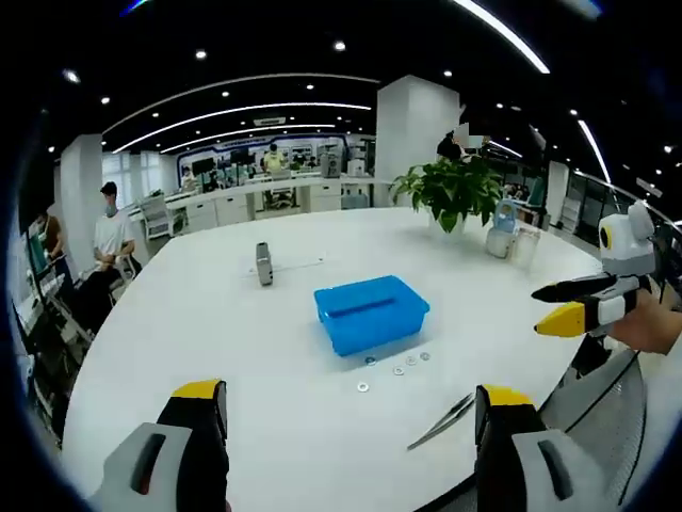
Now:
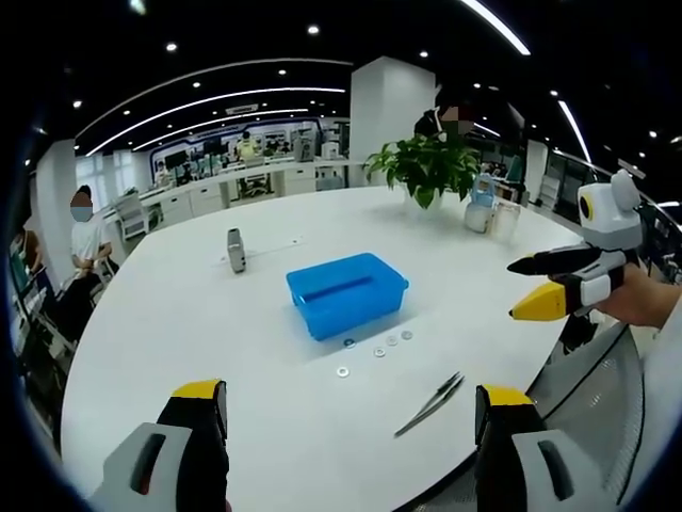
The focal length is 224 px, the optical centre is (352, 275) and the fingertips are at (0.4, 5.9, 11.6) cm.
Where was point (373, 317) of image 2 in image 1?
[394, 337]
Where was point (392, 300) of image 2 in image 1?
[413, 322]
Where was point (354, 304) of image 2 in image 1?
[377, 324]
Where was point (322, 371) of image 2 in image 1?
[343, 386]
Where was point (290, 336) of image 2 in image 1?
[314, 350]
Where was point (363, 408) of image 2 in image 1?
[380, 422]
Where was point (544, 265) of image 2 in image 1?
[565, 292]
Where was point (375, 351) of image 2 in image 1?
[394, 370]
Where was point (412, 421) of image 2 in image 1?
[424, 436]
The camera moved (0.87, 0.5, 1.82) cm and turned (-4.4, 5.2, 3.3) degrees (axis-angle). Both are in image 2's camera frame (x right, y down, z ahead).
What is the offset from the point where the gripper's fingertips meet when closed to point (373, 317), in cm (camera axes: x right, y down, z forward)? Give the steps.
Match in image 1: (394, 337)
Lens distortion: small
Corrected for the turn = (394, 337) rotated by (4.4, -5.2, -3.3) degrees = (376, 316)
Parallax in x = 376 − 373 = 3 px, too small to triangulate
Estimated depth ≈ 34.3 cm
Right of the camera = (x − centre x) × depth / focal length = (373 − 352) × 34.3 / 224 = 3.2 cm
Down from the camera = (y − centre y) × depth / focal length = (317 − 275) × 34.3 / 224 = 6.4 cm
From the fingertips = (right, down, depth) − fingertips = (3.2, 6.4, 34.3) − (0.4, 5.9, 11.6) = (2.8, 0.5, 22.7) cm
Between the fingers? no
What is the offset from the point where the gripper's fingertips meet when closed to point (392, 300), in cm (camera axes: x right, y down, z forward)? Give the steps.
Match in image 1: (413, 322)
Lens distortion: small
Corrected for the turn = (413, 322) rotated by (4.4, -5.2, -3.3) degrees = (393, 301)
Parallax in x = 393 − 392 = 1 px, too small to triangulate
Estimated depth ≈ 34.5 cm
Right of the camera = (x − centre x) × depth / focal length = (392 − 352) × 34.5 / 224 = 6.2 cm
Down from the camera = (y − centre y) × depth / focal length = (300 − 275) × 34.5 / 224 = 3.9 cm
From the fingertips = (right, down, depth) − fingertips = (6.2, 3.9, 34.5) − (0.4, 5.9, 11.6) = (5.8, -2.0, 22.9) cm
Between the fingers? no
